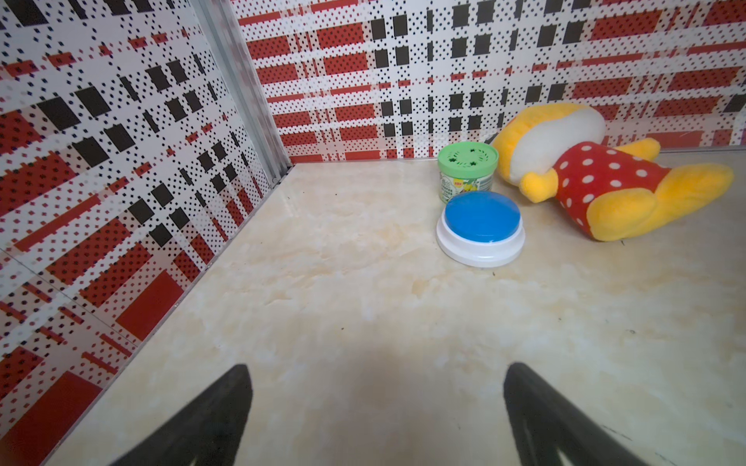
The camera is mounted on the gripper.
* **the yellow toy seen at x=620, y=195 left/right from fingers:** Right 8 inches.
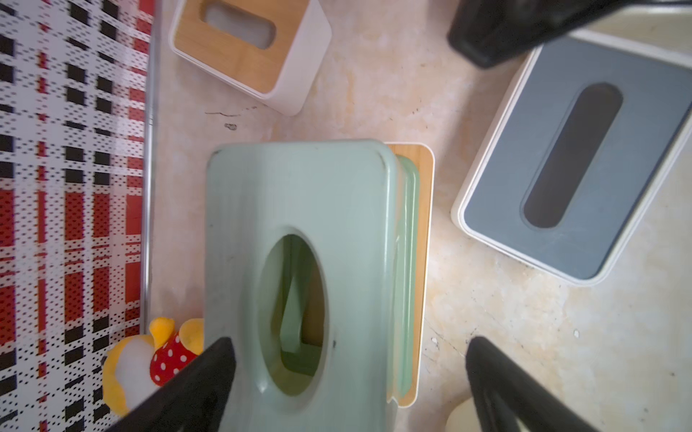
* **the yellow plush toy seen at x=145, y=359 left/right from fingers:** Left 11 inches.
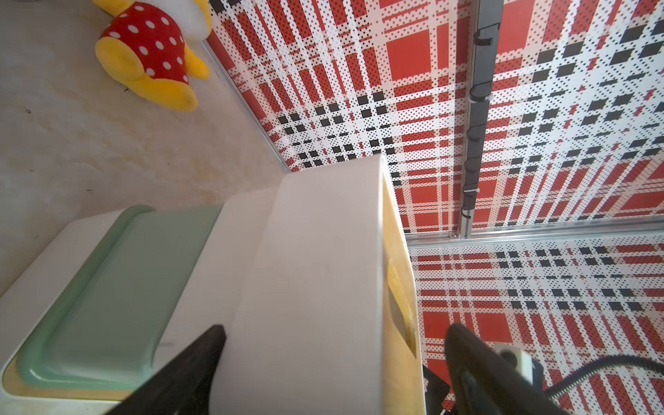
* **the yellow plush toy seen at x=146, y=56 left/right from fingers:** Left 9 inches.
